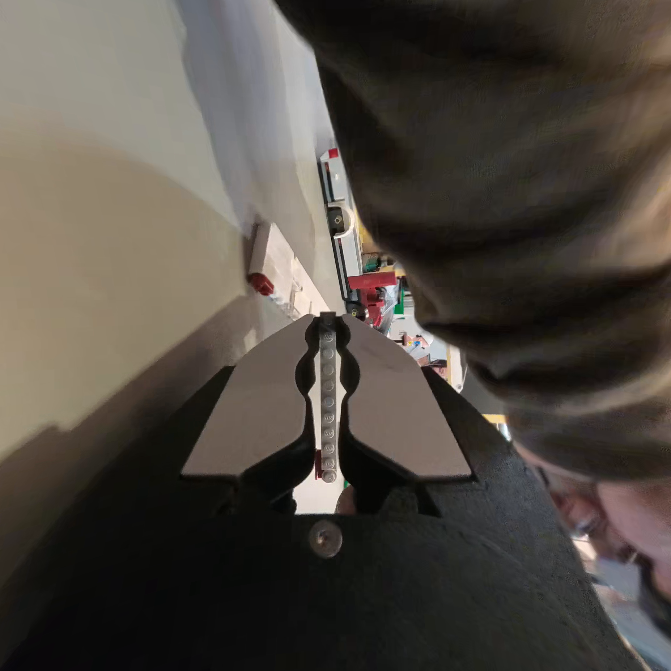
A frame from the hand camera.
1. Where along the depth axis is the point at (x=551, y=100), counting from the camera?
Roughly 84 millimetres.
2. The point at (x=104, y=28) or the point at (x=283, y=25), farther from camera?
The point at (x=283, y=25).
3. is the point at (x=473, y=343) closer than 99 millimetres to the camera
No.
